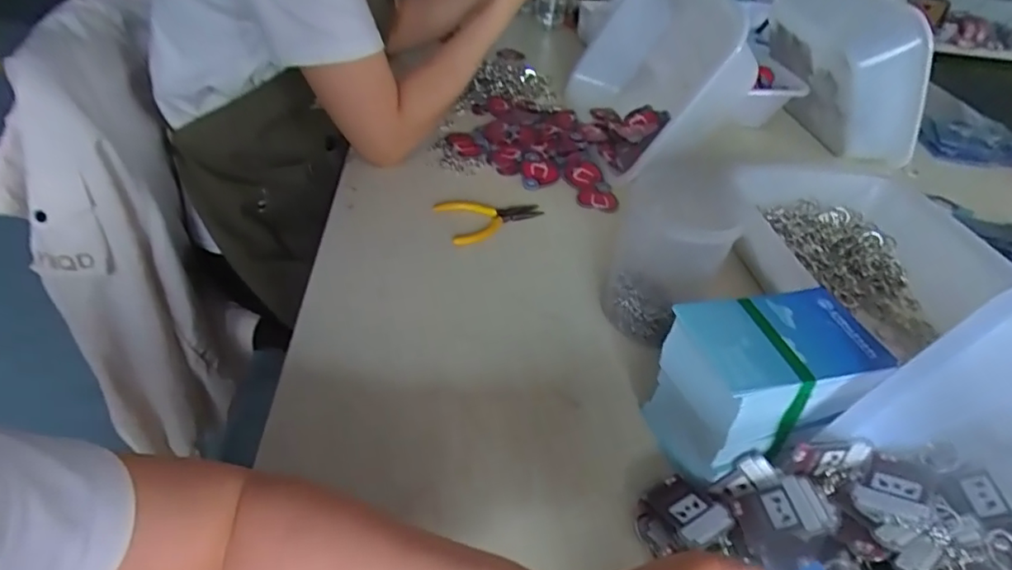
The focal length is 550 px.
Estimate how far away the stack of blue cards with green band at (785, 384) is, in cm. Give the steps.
Edge pixels: (650, 430), (843, 306)
Physical size across the view ≈ 17.4 cm
Size in the image = √((843 − 650)² + (430 − 306)²) = 229 px
Depth = focal length × physical size / size in the image = 550 × 17.4 / 229 = 41.8 cm
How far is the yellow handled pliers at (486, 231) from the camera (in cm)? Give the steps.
Edge pixels: (435, 211), (541, 211)
Physical size across the view ≈ 12.3 cm
Size in the image = 541 − 435 = 106 px
Depth = focal length × physical size / size in the image = 550 × 12.3 / 106 = 63.8 cm
